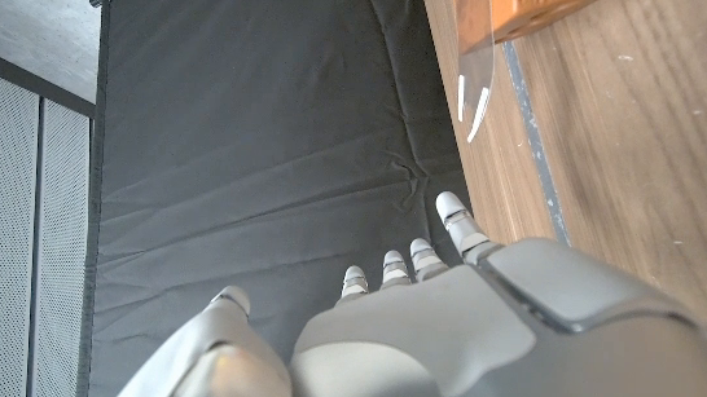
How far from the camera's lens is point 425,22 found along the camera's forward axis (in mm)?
611

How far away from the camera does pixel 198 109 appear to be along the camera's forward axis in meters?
0.691

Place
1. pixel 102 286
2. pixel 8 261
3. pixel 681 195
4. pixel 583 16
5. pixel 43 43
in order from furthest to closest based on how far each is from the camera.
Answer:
pixel 43 43 → pixel 8 261 → pixel 102 286 → pixel 583 16 → pixel 681 195

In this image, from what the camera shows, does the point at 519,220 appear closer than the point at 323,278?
Yes

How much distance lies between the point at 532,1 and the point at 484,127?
24.2 cm

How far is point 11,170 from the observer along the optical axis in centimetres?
107.3

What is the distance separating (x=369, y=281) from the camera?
1.739 ft

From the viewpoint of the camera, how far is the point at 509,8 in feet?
0.460

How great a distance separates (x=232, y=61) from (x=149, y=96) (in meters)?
0.251

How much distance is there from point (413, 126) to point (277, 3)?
43.4 centimetres

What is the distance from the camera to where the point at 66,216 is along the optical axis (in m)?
1.199

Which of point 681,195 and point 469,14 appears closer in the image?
point 681,195

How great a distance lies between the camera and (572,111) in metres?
0.192

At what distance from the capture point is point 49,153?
1.214 m

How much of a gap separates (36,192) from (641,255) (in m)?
1.718

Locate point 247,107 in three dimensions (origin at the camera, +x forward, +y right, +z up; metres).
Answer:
(0.652, -0.237, 0.184)

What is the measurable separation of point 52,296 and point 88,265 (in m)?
0.702

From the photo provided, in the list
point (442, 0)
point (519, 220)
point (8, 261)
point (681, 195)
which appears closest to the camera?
point (681, 195)

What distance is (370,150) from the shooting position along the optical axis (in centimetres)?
57.6

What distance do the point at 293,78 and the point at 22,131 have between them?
1292 millimetres

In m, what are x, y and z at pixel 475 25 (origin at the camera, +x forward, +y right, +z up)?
(0.184, 0.074, 0.096)

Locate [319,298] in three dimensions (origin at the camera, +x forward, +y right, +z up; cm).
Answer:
(53.0, -6.6, -17.4)

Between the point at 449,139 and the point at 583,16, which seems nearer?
the point at 583,16
